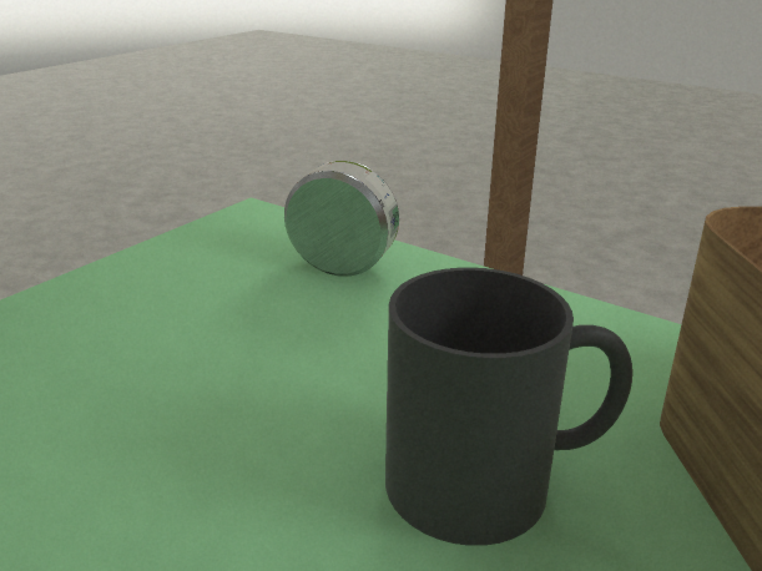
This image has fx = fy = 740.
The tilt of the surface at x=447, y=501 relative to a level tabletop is 90°.
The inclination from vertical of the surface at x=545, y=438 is 1°.
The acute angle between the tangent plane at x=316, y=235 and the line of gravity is 0°.
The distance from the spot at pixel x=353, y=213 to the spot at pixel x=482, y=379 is 0.27 m.
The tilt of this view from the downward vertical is 62°.
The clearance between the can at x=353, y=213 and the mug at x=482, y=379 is 0.18 m.
